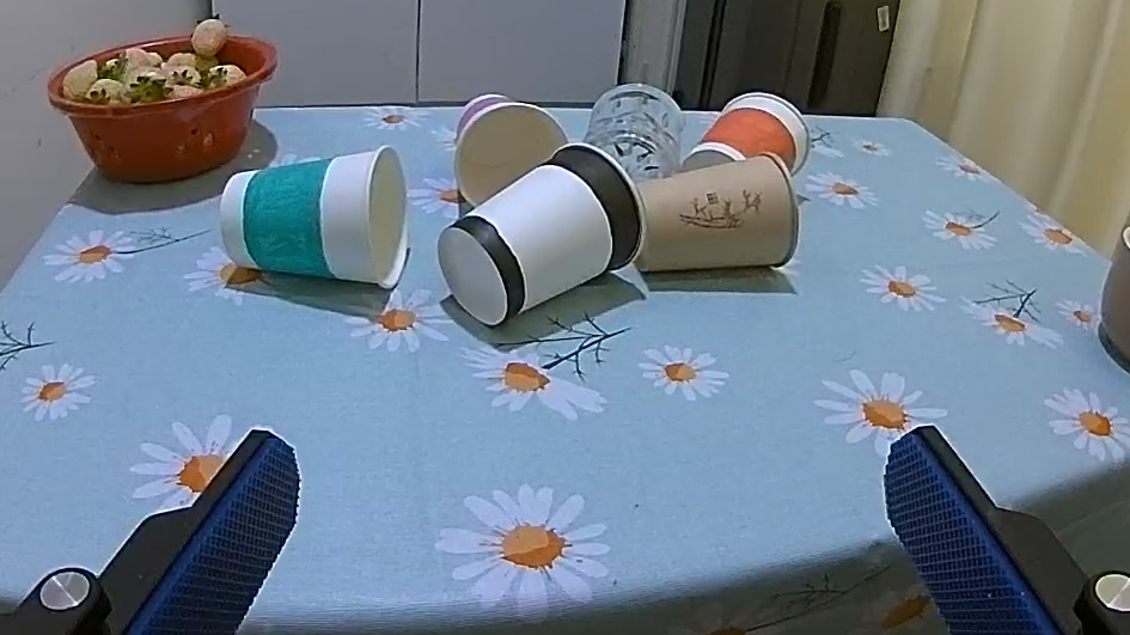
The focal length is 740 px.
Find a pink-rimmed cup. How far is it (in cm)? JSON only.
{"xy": [505, 147], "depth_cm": 46.2}
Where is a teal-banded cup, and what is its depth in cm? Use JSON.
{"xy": [316, 219], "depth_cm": 35.3}
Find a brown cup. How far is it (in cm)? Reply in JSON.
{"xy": [720, 215], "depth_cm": 41.1}
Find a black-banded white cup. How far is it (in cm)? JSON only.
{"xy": [541, 243], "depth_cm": 36.0}
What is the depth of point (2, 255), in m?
0.70
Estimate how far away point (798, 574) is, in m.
0.25
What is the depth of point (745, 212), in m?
0.41
